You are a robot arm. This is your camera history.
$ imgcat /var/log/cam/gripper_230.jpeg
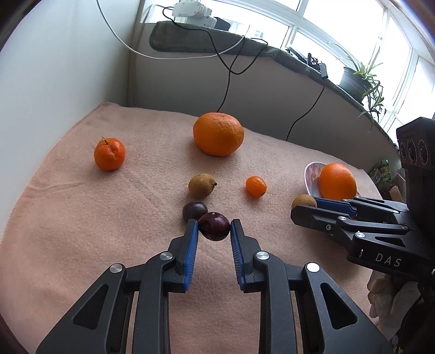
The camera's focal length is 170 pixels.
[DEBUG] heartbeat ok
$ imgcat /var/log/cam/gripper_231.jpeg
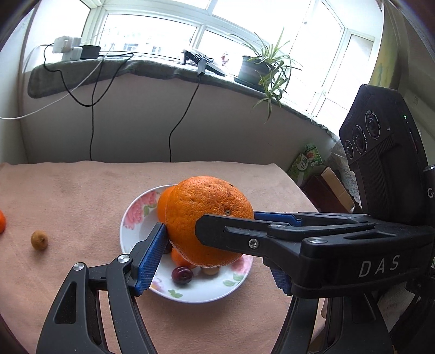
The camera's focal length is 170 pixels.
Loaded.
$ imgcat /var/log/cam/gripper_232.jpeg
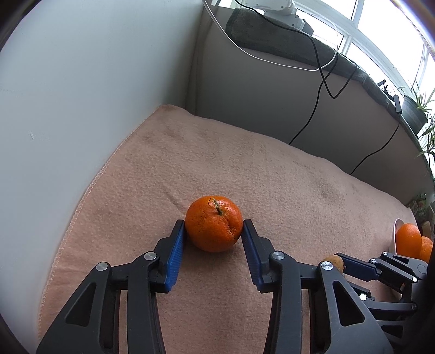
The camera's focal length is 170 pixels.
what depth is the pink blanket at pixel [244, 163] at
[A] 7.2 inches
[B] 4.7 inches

A

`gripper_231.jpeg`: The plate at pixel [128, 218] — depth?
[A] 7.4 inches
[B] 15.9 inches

A

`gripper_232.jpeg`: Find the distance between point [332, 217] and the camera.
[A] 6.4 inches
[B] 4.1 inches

A

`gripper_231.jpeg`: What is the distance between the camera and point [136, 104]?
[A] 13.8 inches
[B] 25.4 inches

A

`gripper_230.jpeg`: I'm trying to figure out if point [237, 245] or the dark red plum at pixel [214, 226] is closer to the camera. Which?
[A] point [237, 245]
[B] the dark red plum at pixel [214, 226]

A

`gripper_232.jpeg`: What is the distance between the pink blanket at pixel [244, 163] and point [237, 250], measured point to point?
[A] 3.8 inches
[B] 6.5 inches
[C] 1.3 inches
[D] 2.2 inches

A

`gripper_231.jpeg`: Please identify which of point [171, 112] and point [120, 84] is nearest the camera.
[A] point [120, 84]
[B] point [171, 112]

A

